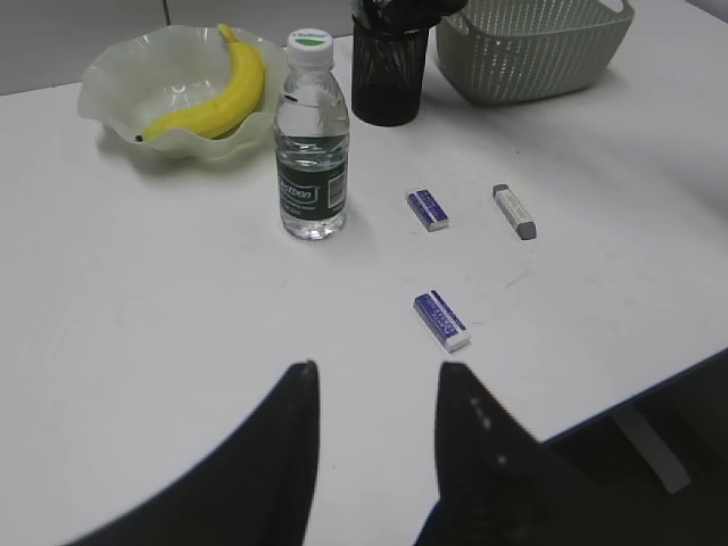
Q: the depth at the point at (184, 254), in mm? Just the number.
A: 468
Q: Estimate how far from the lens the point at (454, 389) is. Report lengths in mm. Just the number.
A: 103
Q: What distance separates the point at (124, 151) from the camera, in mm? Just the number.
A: 556
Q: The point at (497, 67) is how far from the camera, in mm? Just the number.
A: 600
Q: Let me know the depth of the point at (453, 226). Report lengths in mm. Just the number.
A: 509
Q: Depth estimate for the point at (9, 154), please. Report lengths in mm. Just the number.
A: 545
